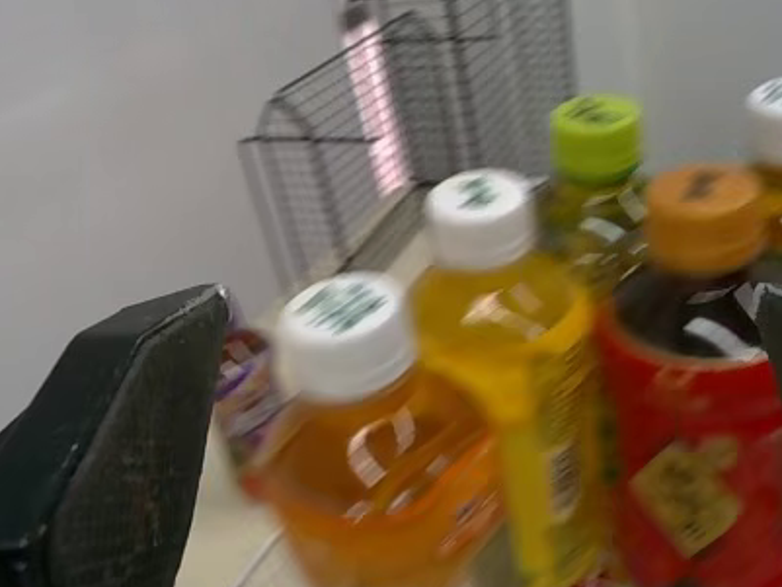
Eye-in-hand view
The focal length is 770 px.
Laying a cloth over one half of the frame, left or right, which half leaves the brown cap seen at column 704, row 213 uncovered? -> left
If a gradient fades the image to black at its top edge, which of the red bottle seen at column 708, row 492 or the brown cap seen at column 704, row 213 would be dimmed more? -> the brown cap
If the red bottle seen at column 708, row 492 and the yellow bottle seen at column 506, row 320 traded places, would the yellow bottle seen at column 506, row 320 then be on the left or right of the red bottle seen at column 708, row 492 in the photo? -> right
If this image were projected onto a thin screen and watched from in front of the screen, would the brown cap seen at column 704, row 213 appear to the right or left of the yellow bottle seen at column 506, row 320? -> right
